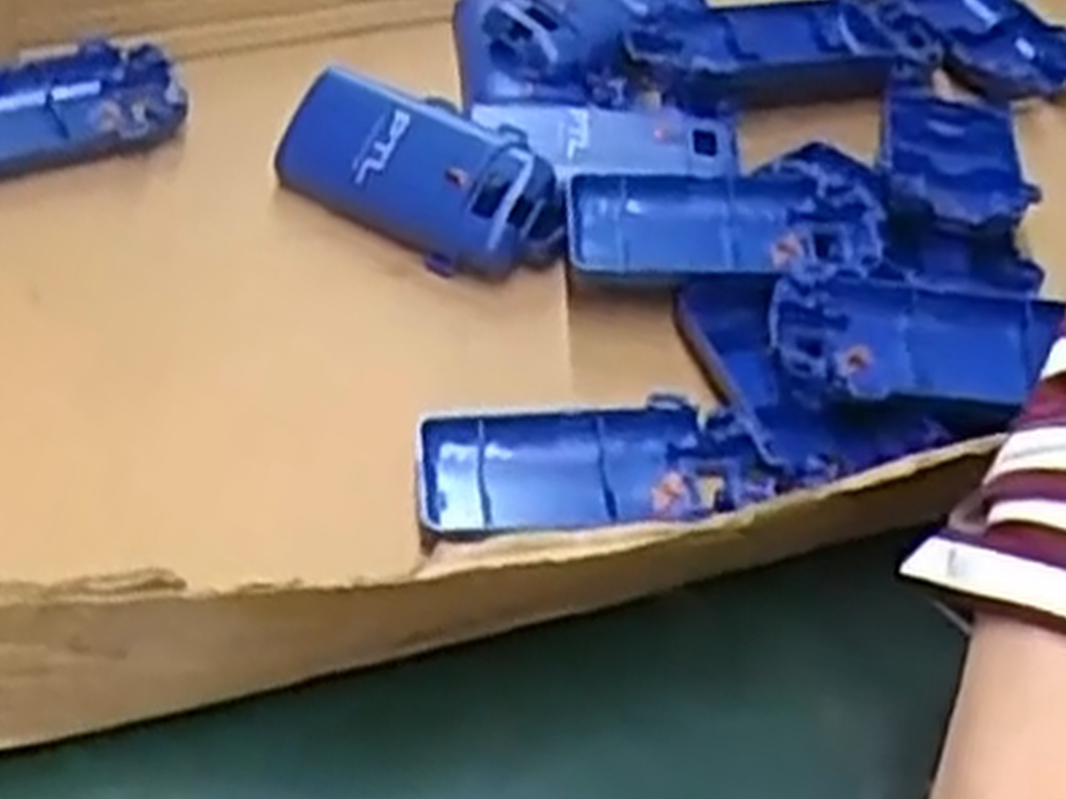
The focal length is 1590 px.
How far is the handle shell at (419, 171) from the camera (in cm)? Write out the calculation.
Edges: (294, 111), (560, 245)
Physical span: about 9.6 cm
Span in the image = sqrt((560 - 294)^2 + (245 - 111)^2) = 298 px
Distance from the camera = focal length * physical span / span in the image = 1590 * 9.6 / 298 = 51.2 cm
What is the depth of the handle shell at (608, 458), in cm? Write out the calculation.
Edges: (416, 513), (799, 476)
Physical span: about 10.6 cm
Span in the image = sqrt((799 - 416)^2 + (513 - 476)^2) = 385 px
Distance from the camera = focal length * physical span / span in the image = 1590 * 10.6 / 385 = 43.8 cm
